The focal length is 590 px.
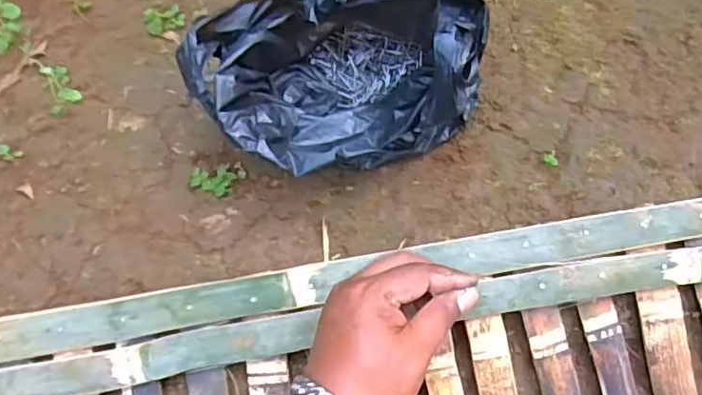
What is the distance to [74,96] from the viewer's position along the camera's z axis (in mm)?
544

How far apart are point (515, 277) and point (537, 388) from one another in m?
0.09

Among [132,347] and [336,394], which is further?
[132,347]

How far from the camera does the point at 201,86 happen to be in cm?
44.1

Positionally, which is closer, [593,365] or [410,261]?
[410,261]

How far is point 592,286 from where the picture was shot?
0.43 m

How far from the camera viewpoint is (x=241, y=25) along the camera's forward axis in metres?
0.46

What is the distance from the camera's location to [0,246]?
53.2cm

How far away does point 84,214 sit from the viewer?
52.8 centimetres

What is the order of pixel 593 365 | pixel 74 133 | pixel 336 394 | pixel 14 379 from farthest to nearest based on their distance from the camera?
pixel 74 133 → pixel 14 379 → pixel 593 365 → pixel 336 394

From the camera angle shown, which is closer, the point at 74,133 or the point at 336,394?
the point at 336,394

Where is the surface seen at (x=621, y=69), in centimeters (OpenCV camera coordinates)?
(23.5, -11.1, 48.0)

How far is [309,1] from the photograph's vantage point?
0.43 metres

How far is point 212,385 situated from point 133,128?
22.2 centimetres

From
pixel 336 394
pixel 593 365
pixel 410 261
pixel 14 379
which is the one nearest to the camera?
pixel 336 394

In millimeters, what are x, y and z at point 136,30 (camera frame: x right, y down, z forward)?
(-177, -141, 548)

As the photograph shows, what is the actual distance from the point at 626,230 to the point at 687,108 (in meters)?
0.13

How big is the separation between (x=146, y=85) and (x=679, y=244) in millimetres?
463

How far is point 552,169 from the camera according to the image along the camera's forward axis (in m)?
0.47

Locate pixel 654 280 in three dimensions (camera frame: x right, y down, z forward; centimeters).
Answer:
(23.7, 6.4, 42.0)

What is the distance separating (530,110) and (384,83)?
0.410ft

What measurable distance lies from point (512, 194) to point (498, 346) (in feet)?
0.41

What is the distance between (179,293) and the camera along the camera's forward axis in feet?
1.57
